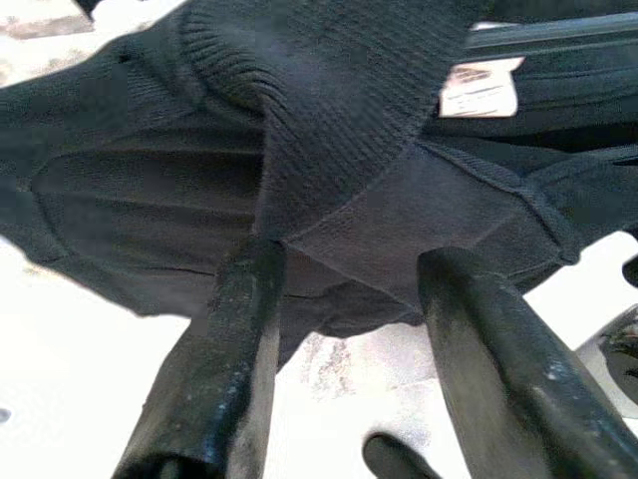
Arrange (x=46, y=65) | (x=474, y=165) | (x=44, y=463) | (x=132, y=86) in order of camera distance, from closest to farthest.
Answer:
(x=132, y=86), (x=474, y=165), (x=44, y=463), (x=46, y=65)

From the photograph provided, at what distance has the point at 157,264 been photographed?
191 mm

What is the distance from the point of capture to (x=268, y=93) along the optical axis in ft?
0.23

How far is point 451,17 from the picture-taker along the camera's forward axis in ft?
0.26

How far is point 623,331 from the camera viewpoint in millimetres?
324

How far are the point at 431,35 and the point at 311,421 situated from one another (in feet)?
2.13

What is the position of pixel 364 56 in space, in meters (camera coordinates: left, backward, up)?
(-0.007, -0.070, 0.032)

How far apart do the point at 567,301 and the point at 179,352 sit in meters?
0.77

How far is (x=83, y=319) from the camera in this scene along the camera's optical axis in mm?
718

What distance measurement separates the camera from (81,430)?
2.168 feet

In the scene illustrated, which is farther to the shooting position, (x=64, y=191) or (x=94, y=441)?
(x=94, y=441)

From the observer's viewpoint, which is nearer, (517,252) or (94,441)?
(517,252)

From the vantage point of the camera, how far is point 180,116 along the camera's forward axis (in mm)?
86

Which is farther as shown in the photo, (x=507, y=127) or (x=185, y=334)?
(x=507, y=127)

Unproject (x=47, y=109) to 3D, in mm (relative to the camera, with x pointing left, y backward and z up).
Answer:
(68, -99, 32)

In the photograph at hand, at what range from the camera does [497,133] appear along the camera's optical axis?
0.14m

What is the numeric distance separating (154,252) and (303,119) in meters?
0.14

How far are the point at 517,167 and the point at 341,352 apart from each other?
0.59 meters

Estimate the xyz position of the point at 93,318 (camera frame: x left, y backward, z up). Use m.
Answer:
(0.410, -0.717, -0.142)

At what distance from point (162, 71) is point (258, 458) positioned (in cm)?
7.3

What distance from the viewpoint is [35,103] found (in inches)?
3.85

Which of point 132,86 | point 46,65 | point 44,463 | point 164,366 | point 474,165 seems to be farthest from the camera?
point 46,65
